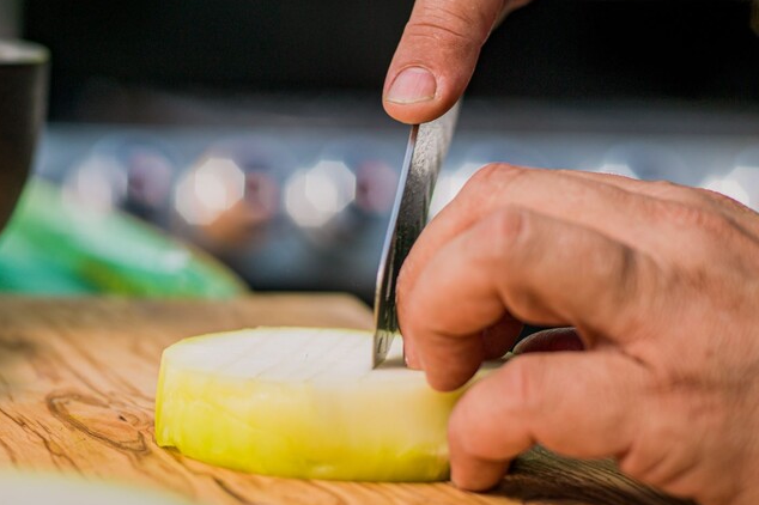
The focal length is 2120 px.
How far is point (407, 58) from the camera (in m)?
0.609
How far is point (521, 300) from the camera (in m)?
0.524
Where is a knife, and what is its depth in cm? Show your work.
Location: (407, 221)
Edge pixels: (374, 365), (457, 102)
Span in pixels = √((457 − 374)² + (365 − 102)²) = 276 px
True span ≈ 8.0 cm
Distance = focal length × true span ÷ span in pixels = 2120 × 8.0 ÷ 276 = 61.4 cm
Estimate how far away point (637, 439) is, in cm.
52.3
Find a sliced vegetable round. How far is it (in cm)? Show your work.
Location: (302, 407)
Edge pixels: (158, 385), (445, 429)
Span in pixels = √((445 − 158)² + (429 − 385)²) = 290 px
True span ≈ 7.6 cm
Distance = focal length × true span ÷ span in pixels = 2120 × 7.6 ÷ 290 = 55.6 cm
